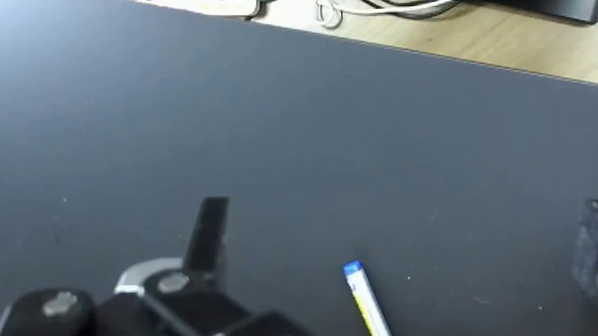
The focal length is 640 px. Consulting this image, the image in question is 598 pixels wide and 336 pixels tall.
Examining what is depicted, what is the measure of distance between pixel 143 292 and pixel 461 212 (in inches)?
20.69

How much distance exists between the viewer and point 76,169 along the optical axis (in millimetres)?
697

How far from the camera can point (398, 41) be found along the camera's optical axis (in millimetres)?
1398

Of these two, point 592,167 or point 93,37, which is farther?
point 93,37

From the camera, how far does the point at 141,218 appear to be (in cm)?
68.5

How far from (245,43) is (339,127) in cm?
12.5

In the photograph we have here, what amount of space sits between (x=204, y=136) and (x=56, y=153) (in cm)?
17.5

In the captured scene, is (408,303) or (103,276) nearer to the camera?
(408,303)

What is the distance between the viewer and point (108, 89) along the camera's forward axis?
0.68 meters

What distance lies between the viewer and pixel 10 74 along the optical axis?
2.301 ft

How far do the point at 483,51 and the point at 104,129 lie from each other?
36.66 inches

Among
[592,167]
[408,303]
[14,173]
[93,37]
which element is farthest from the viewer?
[14,173]

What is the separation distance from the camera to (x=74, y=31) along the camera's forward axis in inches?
26.62

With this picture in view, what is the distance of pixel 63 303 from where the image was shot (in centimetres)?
10.7

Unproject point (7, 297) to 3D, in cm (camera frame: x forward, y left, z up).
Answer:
(73.9, 33.6, -14.9)

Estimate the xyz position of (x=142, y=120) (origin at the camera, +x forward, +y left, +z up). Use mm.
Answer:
(671, 164, 50)

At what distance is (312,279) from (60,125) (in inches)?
12.57

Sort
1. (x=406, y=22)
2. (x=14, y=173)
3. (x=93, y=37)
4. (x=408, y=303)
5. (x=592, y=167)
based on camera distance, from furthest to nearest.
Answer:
(x=406, y=22), (x=14, y=173), (x=93, y=37), (x=408, y=303), (x=592, y=167)

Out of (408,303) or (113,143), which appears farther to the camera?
(113,143)

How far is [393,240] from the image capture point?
0.62 metres

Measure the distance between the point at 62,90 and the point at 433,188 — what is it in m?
0.40

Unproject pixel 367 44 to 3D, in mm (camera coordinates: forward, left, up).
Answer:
(607, -65, 117)

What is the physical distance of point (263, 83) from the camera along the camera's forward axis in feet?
2.08
